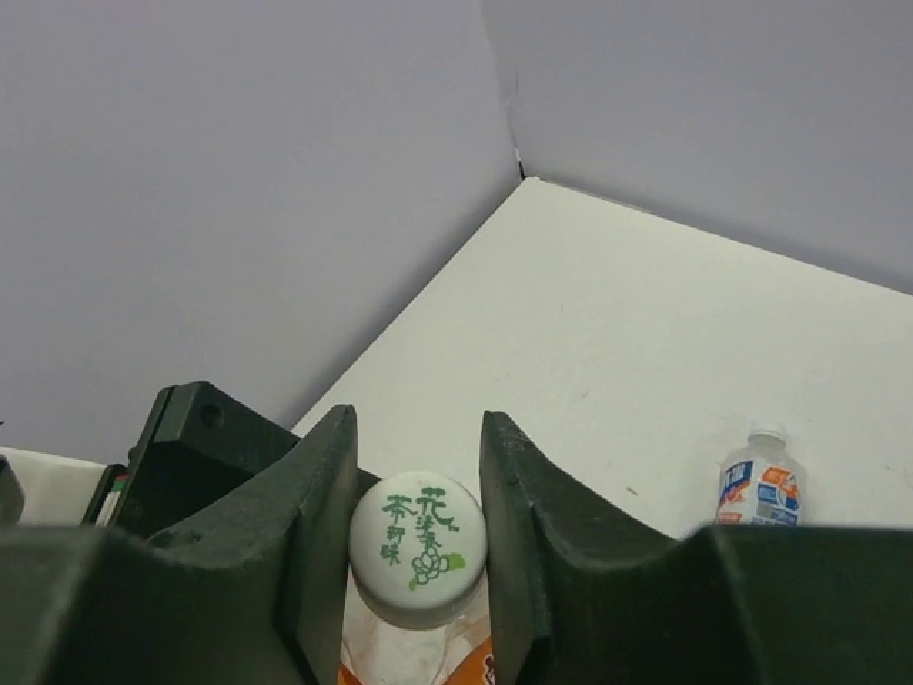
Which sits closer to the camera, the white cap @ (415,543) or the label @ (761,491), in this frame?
white cap
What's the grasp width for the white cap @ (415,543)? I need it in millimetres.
27
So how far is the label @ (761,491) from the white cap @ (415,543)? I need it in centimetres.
49.7
